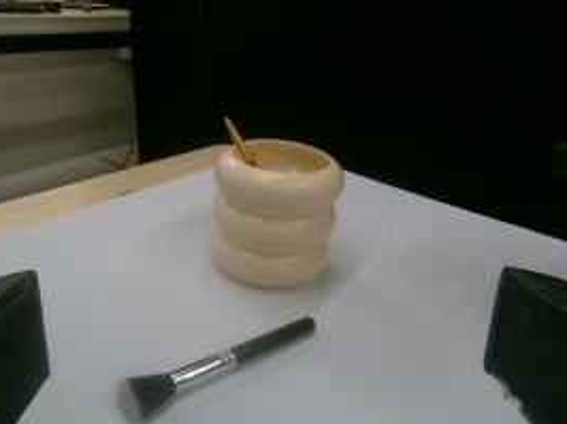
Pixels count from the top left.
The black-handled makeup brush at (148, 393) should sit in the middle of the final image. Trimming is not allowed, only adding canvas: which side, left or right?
left
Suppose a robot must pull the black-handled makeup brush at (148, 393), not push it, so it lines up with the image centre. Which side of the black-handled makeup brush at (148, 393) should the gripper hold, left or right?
right
